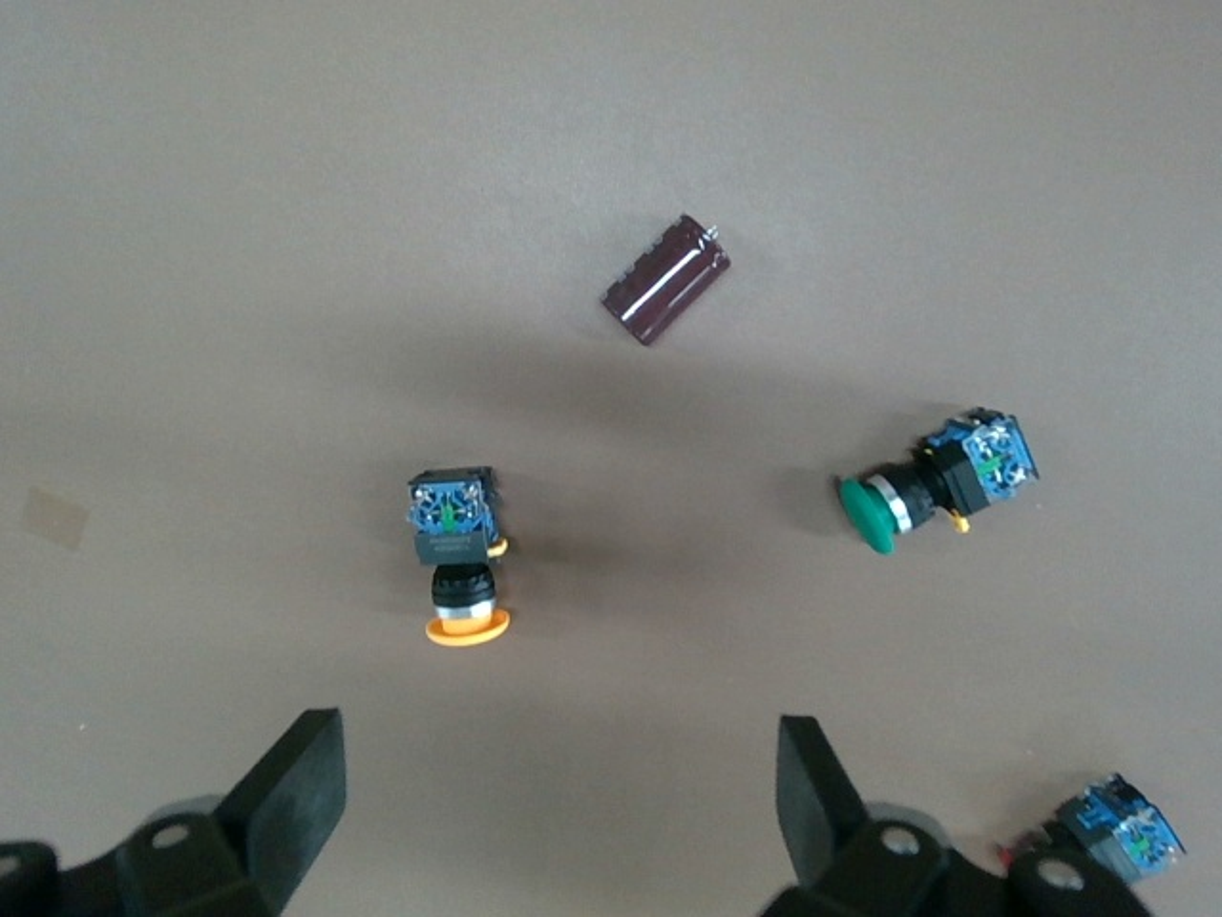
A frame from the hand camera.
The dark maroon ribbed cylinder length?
About 5.4 cm.
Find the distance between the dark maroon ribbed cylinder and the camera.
About 30.5 cm.
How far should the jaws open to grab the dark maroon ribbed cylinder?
About 2.8 cm.
